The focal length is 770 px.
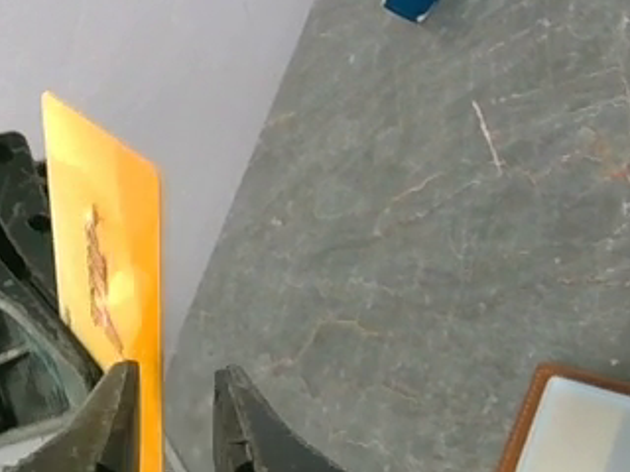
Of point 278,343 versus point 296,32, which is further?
point 296,32

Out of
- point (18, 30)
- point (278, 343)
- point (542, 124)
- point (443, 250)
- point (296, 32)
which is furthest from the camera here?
point (296, 32)

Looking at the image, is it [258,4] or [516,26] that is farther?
[258,4]

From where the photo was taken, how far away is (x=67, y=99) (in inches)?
30.60

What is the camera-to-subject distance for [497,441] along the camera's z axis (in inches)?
14.27

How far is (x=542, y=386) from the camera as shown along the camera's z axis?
34.6cm

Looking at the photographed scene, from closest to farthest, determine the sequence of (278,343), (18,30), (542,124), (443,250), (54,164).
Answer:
(54,164) < (542,124) < (443,250) < (278,343) < (18,30)

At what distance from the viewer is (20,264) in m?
0.221

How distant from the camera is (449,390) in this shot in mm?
404

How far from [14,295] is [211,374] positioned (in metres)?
0.483

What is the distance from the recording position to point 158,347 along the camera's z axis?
0.481ft

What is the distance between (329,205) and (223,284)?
0.179m

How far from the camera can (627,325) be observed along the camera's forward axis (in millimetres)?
330

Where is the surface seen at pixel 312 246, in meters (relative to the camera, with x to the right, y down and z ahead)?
(-0.004, 0.009, 0.598)

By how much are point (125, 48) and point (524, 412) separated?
594mm

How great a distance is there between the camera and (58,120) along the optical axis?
0.530 ft

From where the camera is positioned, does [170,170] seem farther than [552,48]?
Yes

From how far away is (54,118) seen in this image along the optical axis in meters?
0.163

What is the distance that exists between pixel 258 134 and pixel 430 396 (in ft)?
1.479

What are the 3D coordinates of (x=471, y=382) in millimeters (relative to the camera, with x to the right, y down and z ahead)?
(76, 73, 393)

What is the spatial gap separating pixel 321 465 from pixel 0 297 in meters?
0.139

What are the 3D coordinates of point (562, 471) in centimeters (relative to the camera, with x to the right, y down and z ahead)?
(9.4, 9.1, 31.1)

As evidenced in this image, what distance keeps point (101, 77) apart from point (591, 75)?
52.7cm
